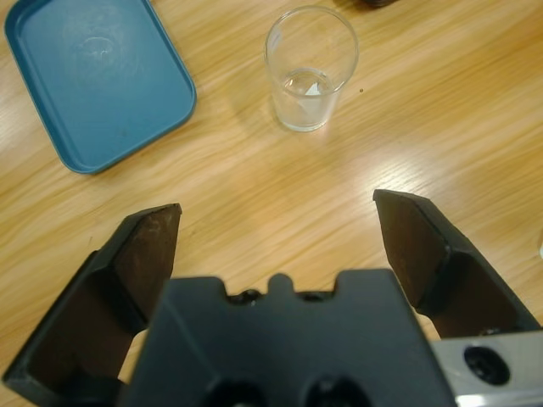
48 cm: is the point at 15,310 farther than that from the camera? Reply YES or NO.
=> NO
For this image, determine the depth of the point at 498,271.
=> 26.2 cm
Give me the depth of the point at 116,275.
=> 7.6 cm
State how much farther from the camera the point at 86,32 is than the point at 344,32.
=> 7.8 cm
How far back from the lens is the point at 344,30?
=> 20.6 cm
